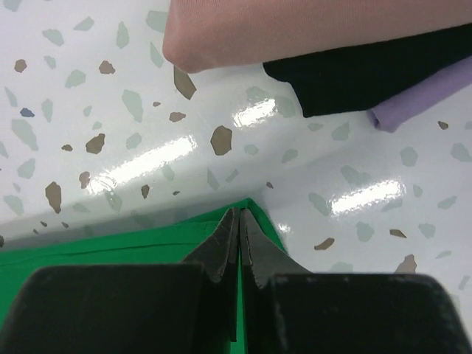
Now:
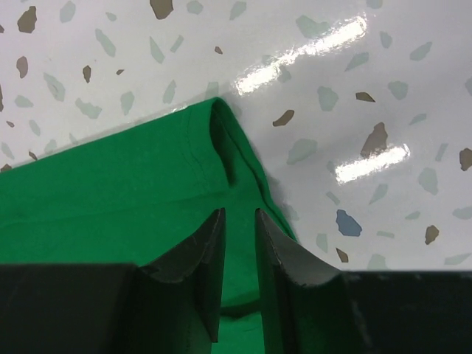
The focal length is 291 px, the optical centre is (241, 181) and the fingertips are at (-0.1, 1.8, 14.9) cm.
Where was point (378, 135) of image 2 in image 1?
[408, 264]
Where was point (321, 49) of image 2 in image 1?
[361, 194]
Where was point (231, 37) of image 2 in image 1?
[282, 176]
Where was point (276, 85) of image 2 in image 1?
[320, 217]
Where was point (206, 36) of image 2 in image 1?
[259, 173]
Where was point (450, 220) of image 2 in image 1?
out of view
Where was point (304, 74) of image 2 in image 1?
[345, 211]
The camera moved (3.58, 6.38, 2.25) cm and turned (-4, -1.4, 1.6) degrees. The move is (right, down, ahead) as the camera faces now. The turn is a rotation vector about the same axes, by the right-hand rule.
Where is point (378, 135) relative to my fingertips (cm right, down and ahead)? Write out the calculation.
In image 1: (408, 264)
Lens distortion: small
Without the rotation = (408, 264) rotated by (4, 1.4, -1.6) degrees = (417, 239)
Disparity in y = 239 − 135 = 104 px
Pixels from centre = 239 − 181 = 58 px
Depth = (focal length × move down − pixels from centre × move ahead) ÷ disparity = (291 × 6.38 − 58 × 2.25) ÷ 104 = (1856.58 − 130.5) ÷ 104 = 1726.08 ÷ 104 = 16.6 cm
Right of the camera = (x − centre x) × depth ÷ focal length = (378 − 241) × 16.6 ÷ 291 = 7.8 cm
Down from the camera = (y − centre y) × depth ÷ focal length = (135 − 181) × 16.6 ÷ 291 = -2.6 cm
Offset = (right, down, depth) − fingertips = (7.8, -2.6, 16.6) − (-0.1, 1.8, 14.9) = (7.9, -4.4, 1.7) cm
Would the fingertips close on that exact spot? no
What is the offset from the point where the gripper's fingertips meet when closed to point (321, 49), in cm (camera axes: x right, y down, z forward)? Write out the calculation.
In image 1: (361, 194)
Lens distortion: small
Without the rotation = (361, 194) rotated by (4, 1.4, -1.6) degrees = (369, 170)
Disparity in y = 170 − 49 = 121 px
Pixels from centre = 170 − 181 = -11 px
Depth = (focal length × move down − pixels from centre × move ahead) ÷ disparity = (291 × 6.38 − (-11) × 2.25) ÷ 121 = (1856.58 − (-24.75)) ÷ 121 = 1881.33 ÷ 121 = 15.5 cm
Right of the camera = (x − centre x) × depth ÷ focal length = (321 − 241) × 15.5 ÷ 291 = 4.3 cm
Down from the camera = (y − centre y) × depth ÷ focal length = (49 − 181) × 15.5 ÷ 291 = -7.0 cm
Offset = (right, down, depth) − fingertips = (4.3, -7.0, 15.5) − (-0.1, 1.8, 14.9) = (4.4, -8.8, 0.6) cm
Would the fingertips close on that exact spot? no
